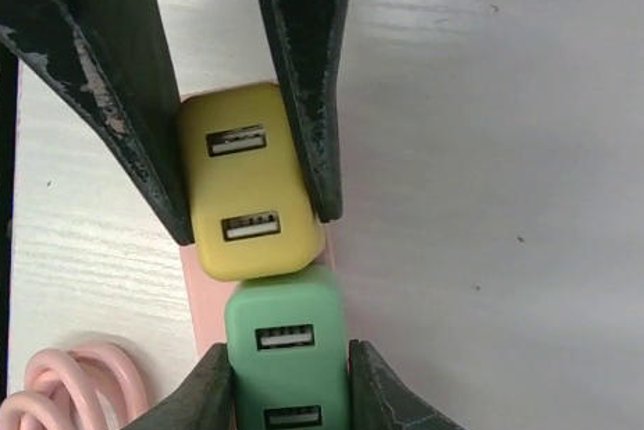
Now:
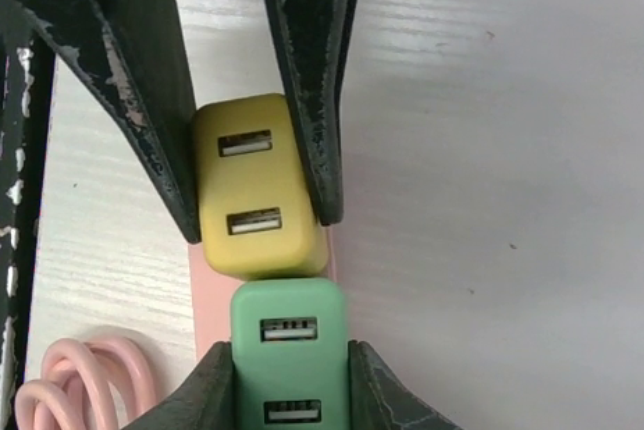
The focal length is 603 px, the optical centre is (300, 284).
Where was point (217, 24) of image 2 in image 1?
[195, 3]
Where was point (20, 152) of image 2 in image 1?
out of view
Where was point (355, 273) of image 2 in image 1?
[355, 269]
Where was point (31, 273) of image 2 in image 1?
[7, 279]
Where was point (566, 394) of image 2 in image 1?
[577, 390]
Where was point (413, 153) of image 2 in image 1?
[413, 141]
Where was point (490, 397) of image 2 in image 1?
[497, 395]
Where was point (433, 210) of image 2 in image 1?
[435, 202]
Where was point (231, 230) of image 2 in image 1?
moved
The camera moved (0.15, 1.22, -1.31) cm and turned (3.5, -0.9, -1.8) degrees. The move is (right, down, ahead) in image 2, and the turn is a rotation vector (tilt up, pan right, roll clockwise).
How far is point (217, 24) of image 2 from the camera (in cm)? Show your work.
In image 1: (195, 3)
Lens distortion: small
Without the rotation = (195, 3) rotated by (-3.5, 0.9, 1.8) degrees = (215, 44)
Disparity in y = 44 - 24 = 20 px
Pixels from centre = 44 - 284 = -240 px
Depth = (focal length × move down - pixels from centre × move ahead) / disparity = (603 × 1.22 - (-240) × (-1.31)) / 20 = (735.66 - 314.4) / 20 = 421.26 / 20 = 21.1 cm
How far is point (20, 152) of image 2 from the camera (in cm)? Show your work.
In image 1: out of view, so can't triangulate
Depth by eye ≈ 22.3 cm
